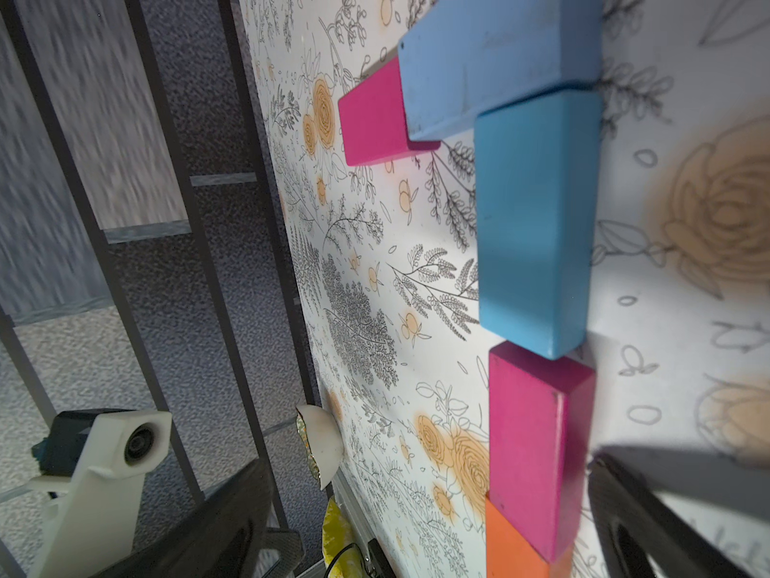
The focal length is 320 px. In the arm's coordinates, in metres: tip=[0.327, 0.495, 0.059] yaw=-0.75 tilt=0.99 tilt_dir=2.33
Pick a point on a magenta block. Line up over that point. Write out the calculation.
Magenta block: at (542, 392)
Spot straight below the gripper: (502, 430)
Gap right in the picture: about 0.013 m
Gap up in the picture: about 0.023 m
Picture right, in the arm's axes = (cos(yaw), sin(yaw)) = (cos(-0.75), sin(-0.75)) = (0.732, -0.682)
Picture up, in the arm's axes = (-sin(yaw), cos(yaw)) = (0.682, 0.732)
Move = gap right * picture right + gap up * picture up = 0.013 * (0.732, -0.682) + 0.023 * (0.682, 0.732) = (0.025, 0.008) m
Goal = tip + move = (0.327, 0.495) + (0.025, 0.008) = (0.352, 0.503) m
Length of the move = sqrt(0.025^2 + 0.008^2) = 0.026 m
Lined up to begin with (within 0.02 m)? 0.026 >= 0.02, so no
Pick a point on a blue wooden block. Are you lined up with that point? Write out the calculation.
Blue wooden block: at (535, 139)
Spot straight below the gripper: (502, 430)
Gap right in the picture: about -0.001 m
Gap up in the picture: about 0.084 m
Picture right, in the arm's axes = (cos(yaw), sin(yaw)) = (cos(-0.75), sin(-0.75)) = (0.732, -0.682)
Picture up, in the arm's axes = (-sin(yaw), cos(yaw)) = (0.682, 0.732)
Move = gap right * picture right + gap up * picture up = -0.001 * (0.732, -0.682) + 0.084 * (0.682, 0.732) = (0.057, 0.062) m
Goal = tip + move = (0.327, 0.495) + (0.057, 0.062) = (0.384, 0.557) m
Length of the move = sqrt(0.057^2 + 0.062^2) = 0.084 m
Lined up (within 0.02 m)? 0.084 >= 0.02, so no
